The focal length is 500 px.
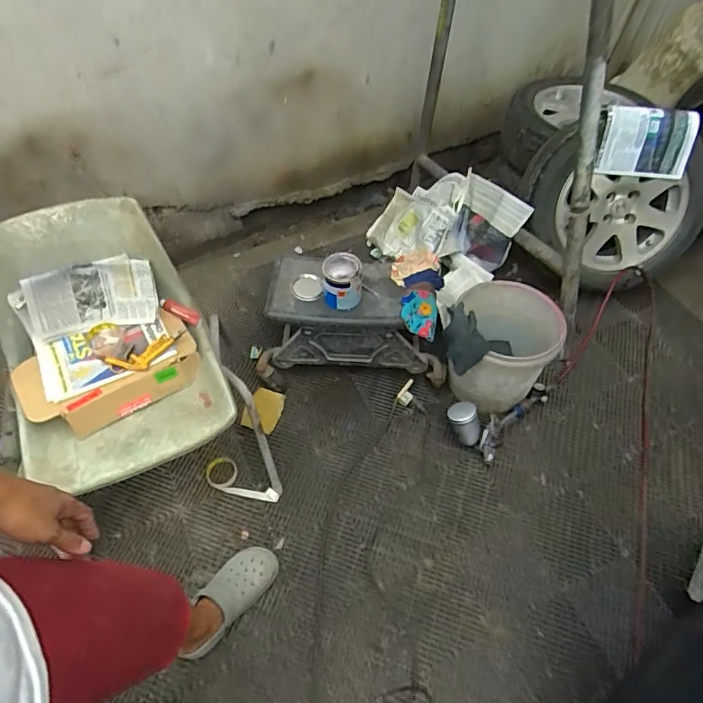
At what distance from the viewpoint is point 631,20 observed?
2048 mm

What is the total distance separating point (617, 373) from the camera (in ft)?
4.971

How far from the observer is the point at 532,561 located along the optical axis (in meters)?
1.250

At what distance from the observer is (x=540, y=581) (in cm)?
122.2

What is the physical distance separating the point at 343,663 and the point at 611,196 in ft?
4.853

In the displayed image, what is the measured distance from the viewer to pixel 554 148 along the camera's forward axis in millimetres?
1475

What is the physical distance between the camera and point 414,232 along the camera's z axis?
170.0 cm

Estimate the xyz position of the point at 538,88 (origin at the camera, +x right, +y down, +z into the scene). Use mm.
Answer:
(711, -998, 1889)

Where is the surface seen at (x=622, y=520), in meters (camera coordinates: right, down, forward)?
(0.706, 0.440, 1.299)

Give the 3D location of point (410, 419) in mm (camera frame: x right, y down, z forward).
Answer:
(178, 203, 1496)

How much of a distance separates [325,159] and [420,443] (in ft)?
4.039

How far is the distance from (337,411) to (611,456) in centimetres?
79.1

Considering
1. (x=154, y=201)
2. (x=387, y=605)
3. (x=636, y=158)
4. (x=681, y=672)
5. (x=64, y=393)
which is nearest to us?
(x=681, y=672)

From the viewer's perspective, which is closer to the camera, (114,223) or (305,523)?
(114,223)

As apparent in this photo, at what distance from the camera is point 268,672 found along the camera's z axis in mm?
1129

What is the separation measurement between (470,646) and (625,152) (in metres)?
1.383

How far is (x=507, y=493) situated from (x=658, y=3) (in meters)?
2.129

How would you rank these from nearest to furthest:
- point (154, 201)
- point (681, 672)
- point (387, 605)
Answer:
1. point (681, 672)
2. point (387, 605)
3. point (154, 201)

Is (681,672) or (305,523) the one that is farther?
(305,523)

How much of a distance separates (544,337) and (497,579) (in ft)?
2.095

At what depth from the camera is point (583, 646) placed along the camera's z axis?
3.736 ft

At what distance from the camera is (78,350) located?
116.0cm
